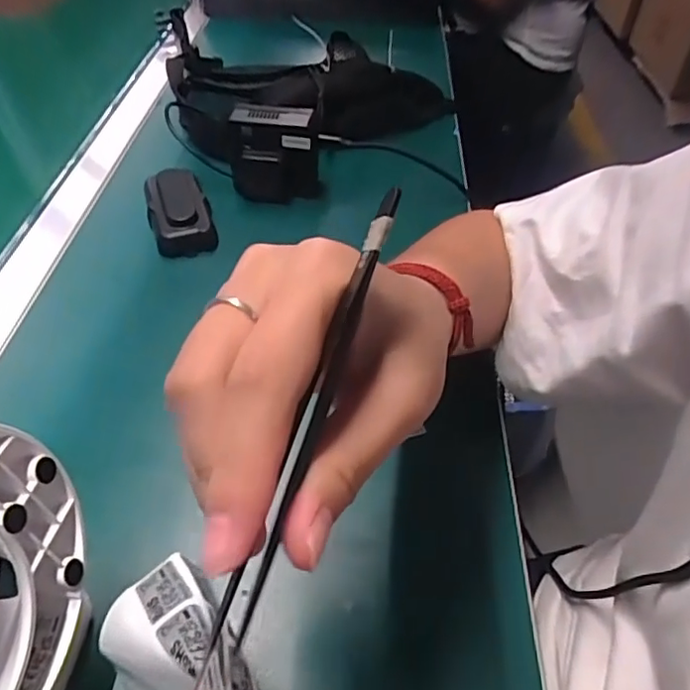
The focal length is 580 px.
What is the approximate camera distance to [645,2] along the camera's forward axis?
2296mm

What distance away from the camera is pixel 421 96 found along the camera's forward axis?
64.1 centimetres

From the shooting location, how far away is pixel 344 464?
0.151m

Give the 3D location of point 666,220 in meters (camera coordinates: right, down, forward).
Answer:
(0.139, -0.054, 0.255)

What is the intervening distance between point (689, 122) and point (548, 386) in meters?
2.184

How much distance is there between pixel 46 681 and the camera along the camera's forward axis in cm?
22.8

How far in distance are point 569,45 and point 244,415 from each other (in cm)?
138.1

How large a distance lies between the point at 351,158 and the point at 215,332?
1.334 ft

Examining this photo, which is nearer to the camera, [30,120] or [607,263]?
[607,263]

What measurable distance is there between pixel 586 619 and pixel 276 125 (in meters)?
0.438

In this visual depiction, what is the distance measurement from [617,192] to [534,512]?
2.781 ft

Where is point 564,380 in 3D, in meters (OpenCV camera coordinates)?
(0.115, 0.019, 0.307)

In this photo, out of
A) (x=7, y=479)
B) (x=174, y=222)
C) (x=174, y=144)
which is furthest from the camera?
(x=174, y=144)

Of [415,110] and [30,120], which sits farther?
[30,120]

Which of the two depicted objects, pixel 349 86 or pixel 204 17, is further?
pixel 204 17

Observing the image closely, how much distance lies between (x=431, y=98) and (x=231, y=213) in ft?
0.958

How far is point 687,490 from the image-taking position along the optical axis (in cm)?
27.3

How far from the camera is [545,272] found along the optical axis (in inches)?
12.46

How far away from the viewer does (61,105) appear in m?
1.277

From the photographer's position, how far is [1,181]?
1.298m

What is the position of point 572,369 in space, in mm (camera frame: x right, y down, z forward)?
(116, 13, 299)

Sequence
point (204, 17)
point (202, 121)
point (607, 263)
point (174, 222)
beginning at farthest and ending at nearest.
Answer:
point (204, 17) > point (202, 121) > point (174, 222) > point (607, 263)

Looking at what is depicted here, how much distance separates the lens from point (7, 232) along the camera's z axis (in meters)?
1.376
